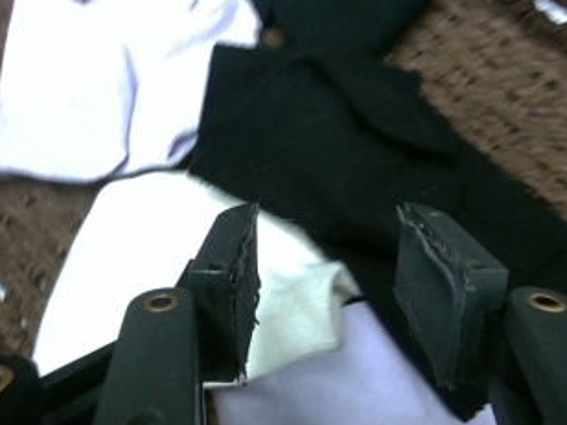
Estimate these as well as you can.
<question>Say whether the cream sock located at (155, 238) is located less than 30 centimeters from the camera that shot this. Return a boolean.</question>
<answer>True</answer>
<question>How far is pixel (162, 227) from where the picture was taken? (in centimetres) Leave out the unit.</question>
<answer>14.1</answer>
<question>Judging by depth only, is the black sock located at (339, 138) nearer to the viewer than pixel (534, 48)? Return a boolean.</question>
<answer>True</answer>
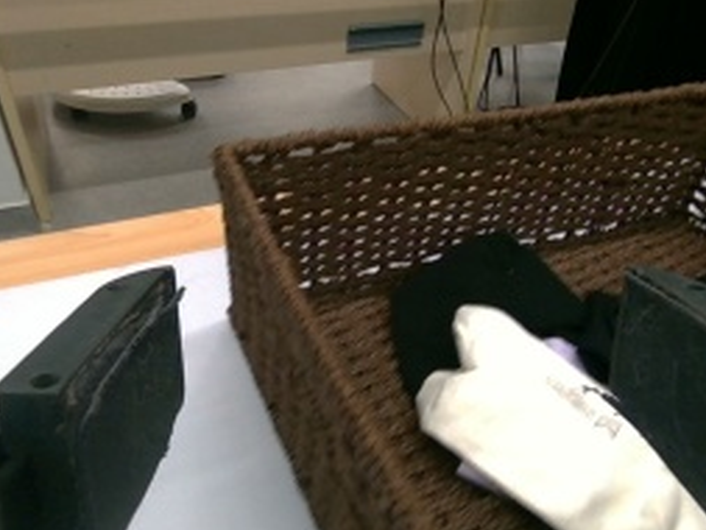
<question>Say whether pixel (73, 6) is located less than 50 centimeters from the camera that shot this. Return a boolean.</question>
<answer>False</answer>
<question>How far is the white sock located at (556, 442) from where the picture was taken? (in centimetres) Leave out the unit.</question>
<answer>29.3</answer>
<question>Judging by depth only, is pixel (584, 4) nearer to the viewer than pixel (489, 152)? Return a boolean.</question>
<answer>False</answer>
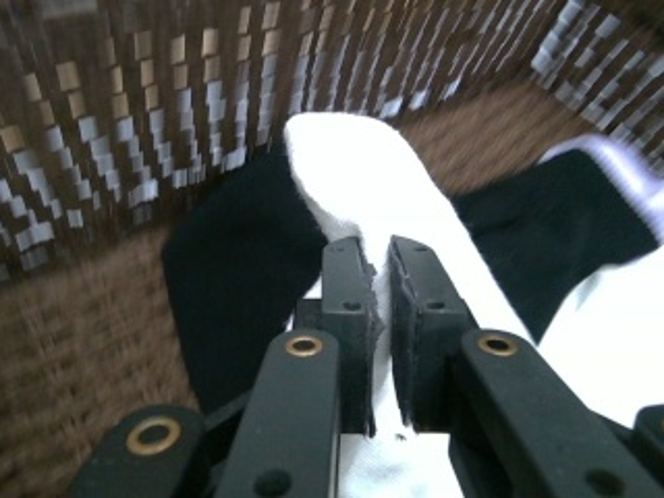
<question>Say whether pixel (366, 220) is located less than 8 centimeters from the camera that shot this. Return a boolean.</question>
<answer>False</answer>
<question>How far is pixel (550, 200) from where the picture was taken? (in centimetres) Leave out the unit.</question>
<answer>24.0</answer>
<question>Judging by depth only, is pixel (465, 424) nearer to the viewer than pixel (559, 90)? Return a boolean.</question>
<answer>True</answer>
